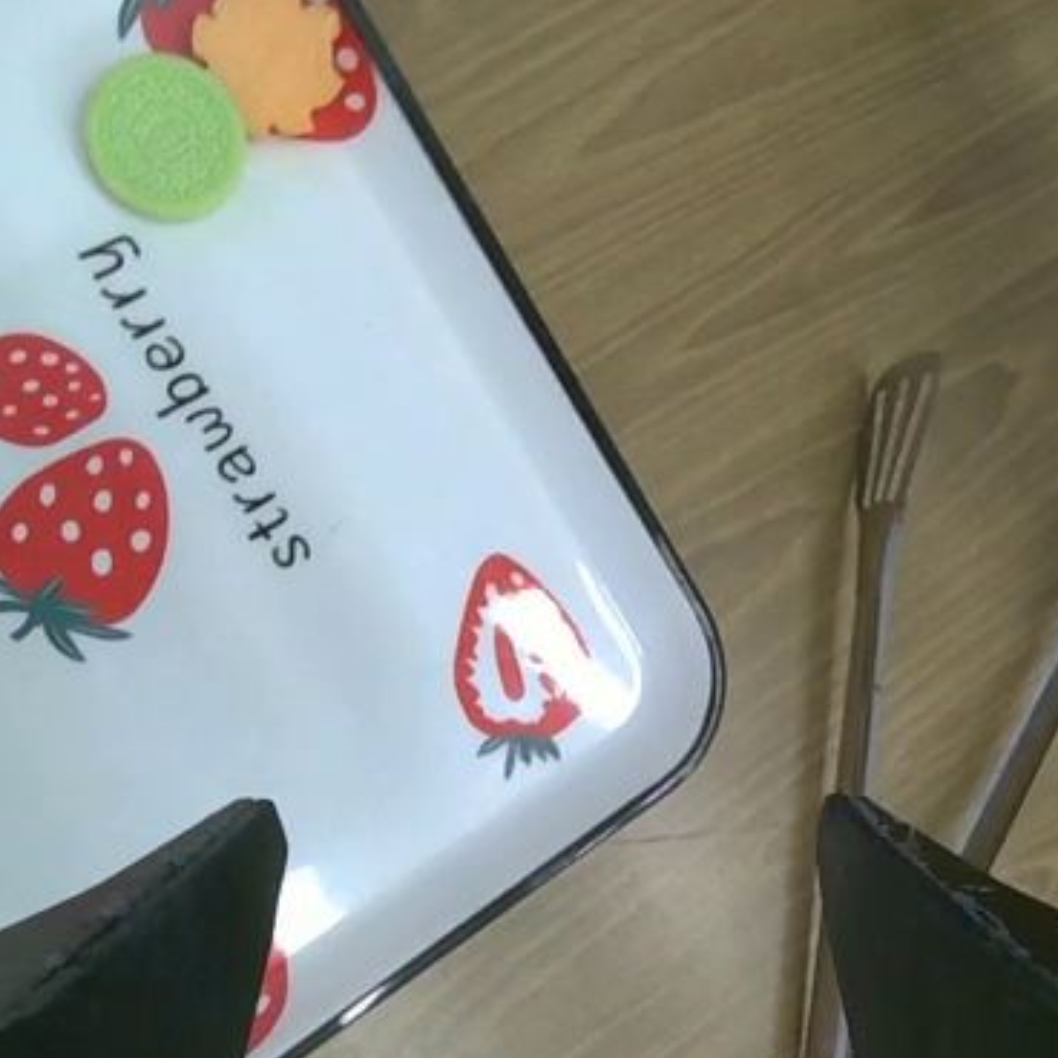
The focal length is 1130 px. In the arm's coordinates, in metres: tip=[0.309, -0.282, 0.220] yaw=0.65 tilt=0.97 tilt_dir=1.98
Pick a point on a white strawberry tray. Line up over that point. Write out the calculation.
White strawberry tray: pixel (340, 567)
Spot straight below the gripper: (337, 780)
Offset right in the picture ≈ 0.000 m
Offset up in the picture ≈ 0.065 m
Picture right, in the arm's axes = (cos(yaw), sin(yaw)) = (cos(0.65), sin(0.65)) = (0.796, 0.605)
Picture up, in the arm's axes = (-sin(yaw), cos(yaw)) = (-0.605, 0.796)
Move = offset right × picture right + offset up × picture up = 0.000 × (0.796, 0.605) + 0.065 × (-0.605, 0.796) = (-0.039, 0.052) m
New position = tip + move = (0.309, -0.282) + (-0.039, 0.052) = (0.270, -0.230) m
Length of the move = √((-0.039)² + 0.052²) = 0.065 m
Already lined up (within 0.02 m)? 0.065 ≥ 0.02, so no
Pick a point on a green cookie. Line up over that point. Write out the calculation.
Green cookie: pixel (162, 127)
Spot straight below the gripper: (337, 780)
Offset right in the picture ≈ -0.052 m
Offset up in the picture ≈ 0.186 m
Picture right, in the arm's axes = (cos(yaw), sin(yaw)) = (cos(0.65), sin(0.65)) = (0.796, 0.605)
Picture up, in the arm's axes = (-sin(yaw), cos(yaw)) = (-0.605, 0.796)
Move = offset right × picture right + offset up × picture up = -0.052 × (0.796, 0.605) + 0.186 × (-0.605, 0.796) = (-0.154, 0.117) m
New position = tip + move = (0.309, -0.282) + (-0.154, 0.117) = (0.155, -0.165) m
Length of the move = √((-0.154)² + 0.117²) = 0.193 m
Already lined up (within 0.02 m)? 0.193 ≥ 0.02, so no
